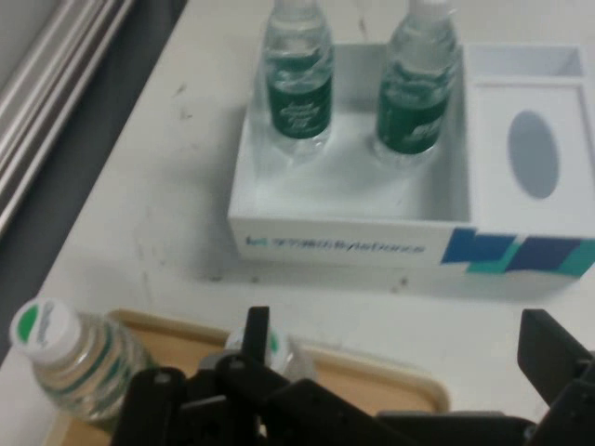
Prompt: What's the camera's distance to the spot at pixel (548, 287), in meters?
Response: about 0.49 m

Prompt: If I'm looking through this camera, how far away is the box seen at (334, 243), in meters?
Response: about 0.48 m

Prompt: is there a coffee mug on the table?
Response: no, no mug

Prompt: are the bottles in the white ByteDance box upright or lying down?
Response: upright

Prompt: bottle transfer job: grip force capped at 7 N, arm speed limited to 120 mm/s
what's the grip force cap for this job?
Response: 7 N

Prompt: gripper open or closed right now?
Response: The gripper is open, with its black fingers spread apart.

